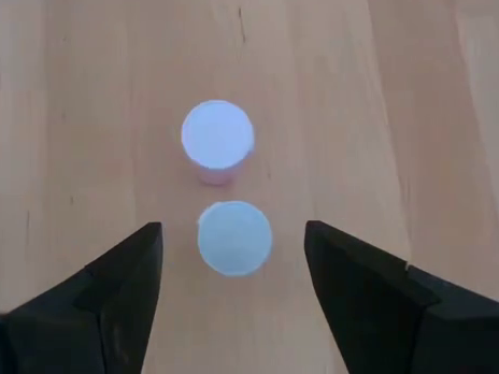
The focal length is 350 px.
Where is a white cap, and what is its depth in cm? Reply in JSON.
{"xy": [236, 238], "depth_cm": 12.1}
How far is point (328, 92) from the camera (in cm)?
19.2
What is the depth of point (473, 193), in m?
0.18
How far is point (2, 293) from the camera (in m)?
0.18
